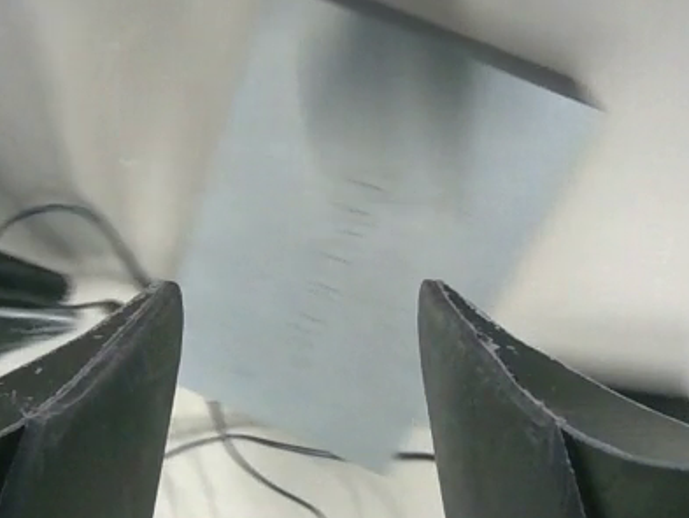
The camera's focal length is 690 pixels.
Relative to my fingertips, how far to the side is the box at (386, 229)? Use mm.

Right: 26 millimeters

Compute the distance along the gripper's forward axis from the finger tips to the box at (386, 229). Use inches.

2.0 inches

